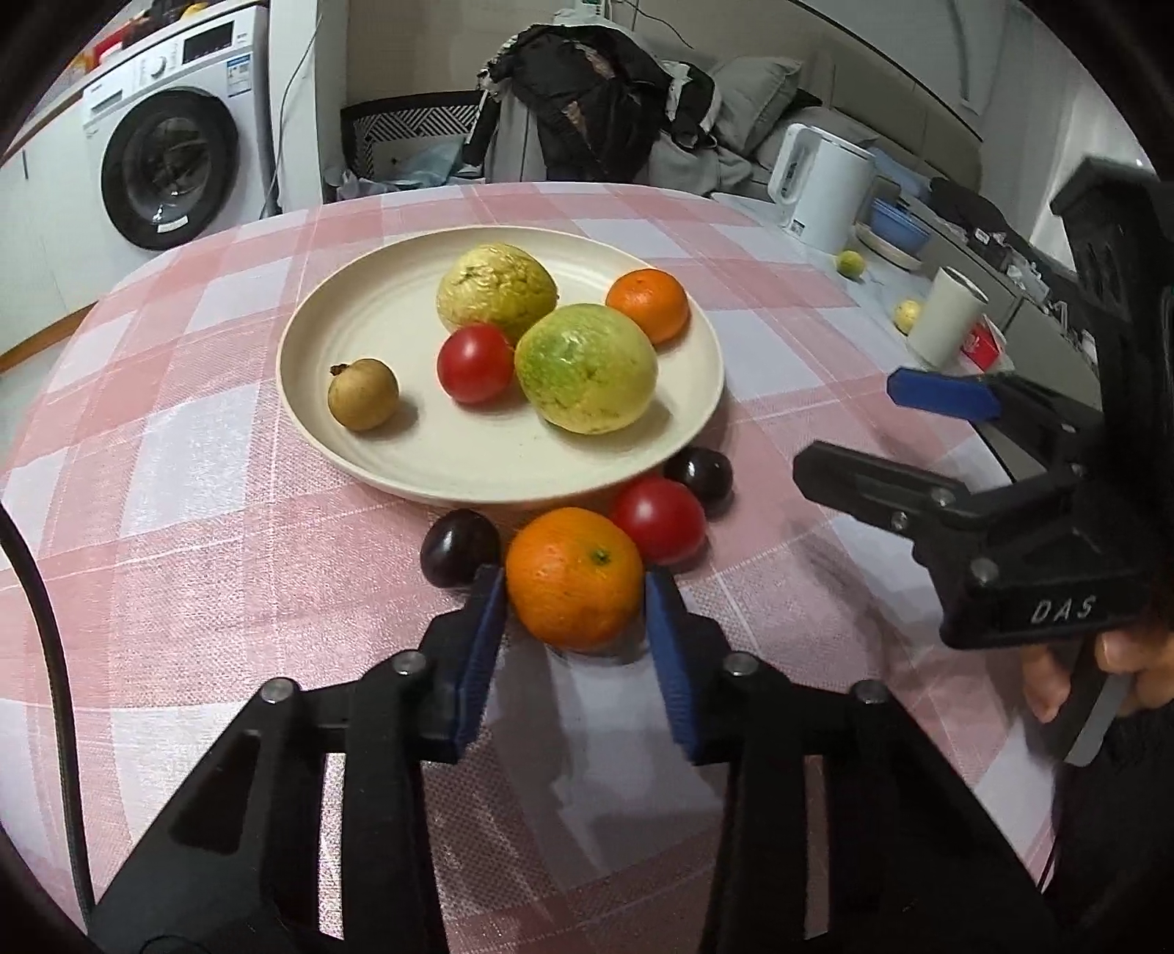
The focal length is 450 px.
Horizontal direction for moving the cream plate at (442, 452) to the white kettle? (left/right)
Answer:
Right.
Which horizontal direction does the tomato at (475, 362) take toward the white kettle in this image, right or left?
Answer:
Right.
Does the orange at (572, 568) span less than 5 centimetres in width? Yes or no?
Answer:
Yes.
